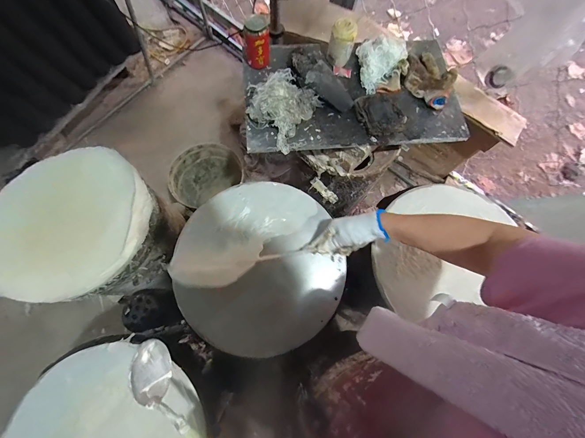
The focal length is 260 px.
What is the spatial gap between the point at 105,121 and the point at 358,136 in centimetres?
165.0

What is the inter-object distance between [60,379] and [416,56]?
1.217 meters

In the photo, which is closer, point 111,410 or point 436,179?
point 111,410

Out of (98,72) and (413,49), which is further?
(98,72)

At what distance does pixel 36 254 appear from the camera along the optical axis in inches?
24.76

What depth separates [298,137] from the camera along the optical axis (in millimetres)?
699

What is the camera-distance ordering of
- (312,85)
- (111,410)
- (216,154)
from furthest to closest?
(216,154)
(312,85)
(111,410)

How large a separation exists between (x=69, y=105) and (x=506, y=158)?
2.640m

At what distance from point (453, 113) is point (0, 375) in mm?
2179

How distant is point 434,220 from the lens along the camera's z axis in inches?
18.28

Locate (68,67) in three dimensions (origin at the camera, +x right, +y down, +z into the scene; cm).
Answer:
(-112.2, -76.1, 131.4)

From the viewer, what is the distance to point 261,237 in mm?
612

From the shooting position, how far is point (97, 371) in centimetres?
54.7

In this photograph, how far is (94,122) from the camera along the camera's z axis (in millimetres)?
1566

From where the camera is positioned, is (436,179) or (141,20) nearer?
(436,179)

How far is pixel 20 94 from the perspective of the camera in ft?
4.075

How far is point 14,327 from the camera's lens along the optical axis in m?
1.295

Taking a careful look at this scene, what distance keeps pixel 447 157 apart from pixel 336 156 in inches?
42.59

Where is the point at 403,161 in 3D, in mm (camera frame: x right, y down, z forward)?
(670, -347, 1586)

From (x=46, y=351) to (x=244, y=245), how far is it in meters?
1.448

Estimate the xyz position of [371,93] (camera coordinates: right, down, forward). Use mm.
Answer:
(228, -362, 753)

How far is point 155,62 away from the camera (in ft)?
5.983

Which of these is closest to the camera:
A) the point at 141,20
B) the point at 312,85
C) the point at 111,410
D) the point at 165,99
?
the point at 111,410
